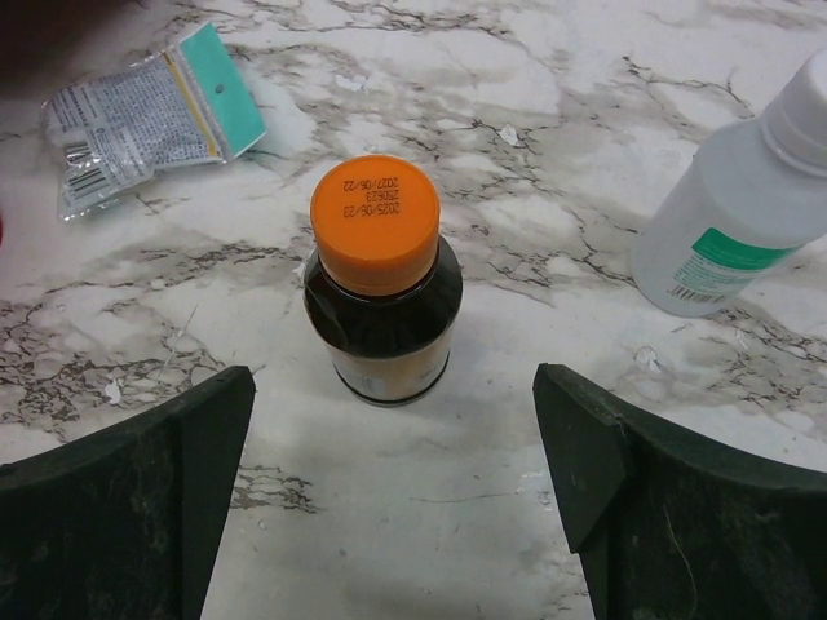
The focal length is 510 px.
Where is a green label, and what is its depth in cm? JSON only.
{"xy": [721, 251], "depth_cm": 16.5}
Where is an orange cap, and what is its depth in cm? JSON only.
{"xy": [375, 207], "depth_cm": 11.0}
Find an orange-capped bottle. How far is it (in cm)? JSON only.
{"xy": [383, 277], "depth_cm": 11.1}
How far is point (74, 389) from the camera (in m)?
0.20
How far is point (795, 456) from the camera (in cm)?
18.6
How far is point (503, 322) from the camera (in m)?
0.21
